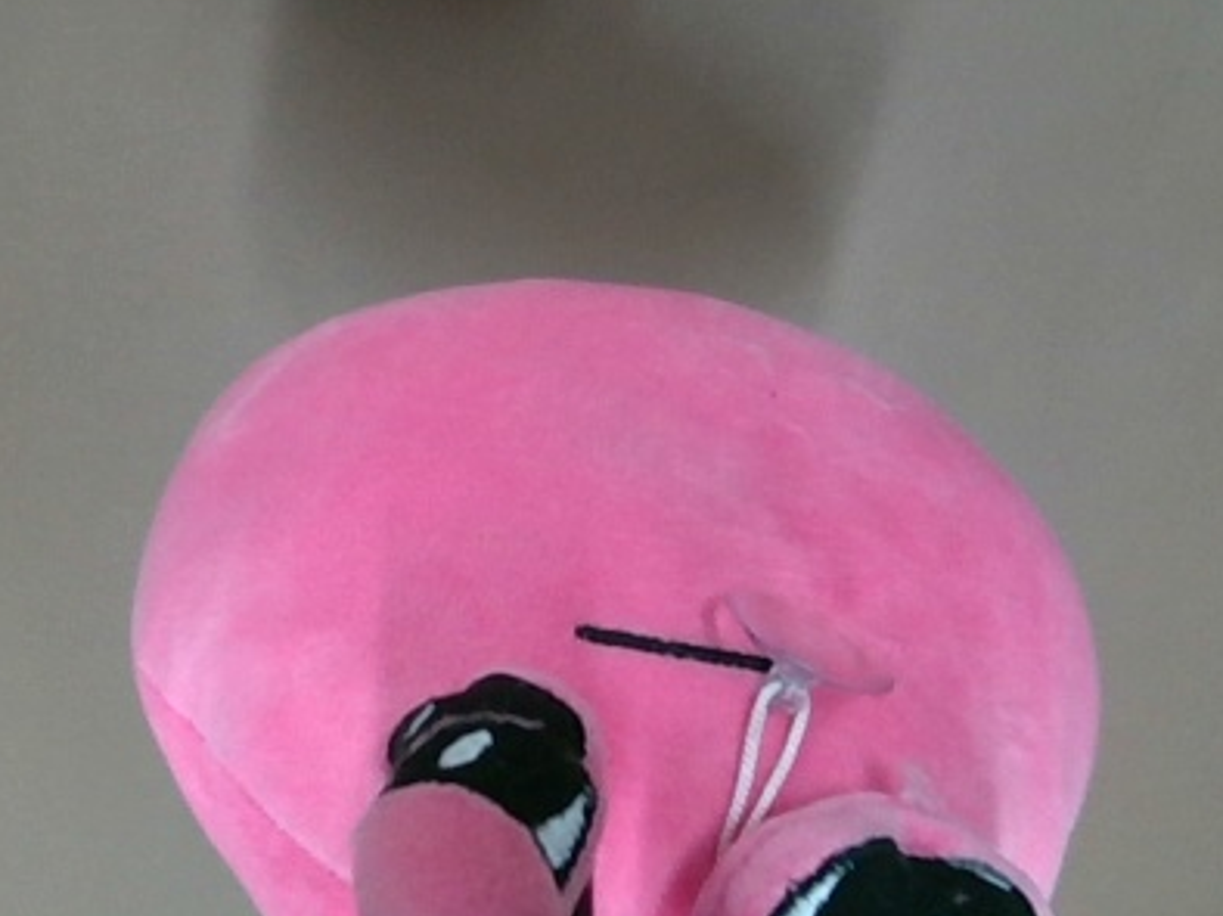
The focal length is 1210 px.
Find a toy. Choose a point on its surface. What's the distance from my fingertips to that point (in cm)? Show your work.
Where the fingertips would meet: at (493, 889), depth ≈ 16.4 cm
Toy: at (554, 594), depth ≈ 18.3 cm
Forward = object depth - fingertip depth = 18.3 - 16.4 = 1.9 cm
Right of the fingertips ≈ 0.8 cm
Down from the fingertips ≈ -3.8 cm
Total distance = √(forward² + right² + down²) = √(1.9² + 0.8² + (-3.8)²) = 4.3 cm
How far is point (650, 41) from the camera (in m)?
0.420
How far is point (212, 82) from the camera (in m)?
0.425
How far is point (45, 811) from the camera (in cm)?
54.3
